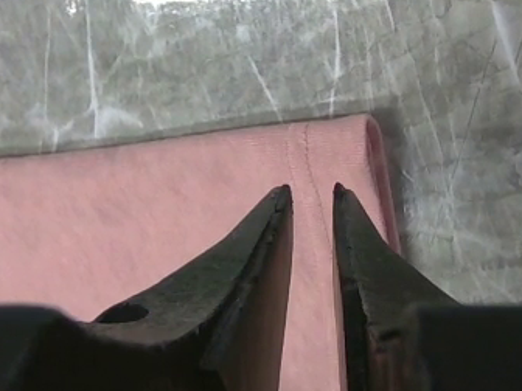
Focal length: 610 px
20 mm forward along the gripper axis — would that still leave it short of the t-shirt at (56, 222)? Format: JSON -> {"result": true}
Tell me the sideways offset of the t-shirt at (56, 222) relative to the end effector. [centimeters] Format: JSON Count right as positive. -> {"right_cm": -10.6}
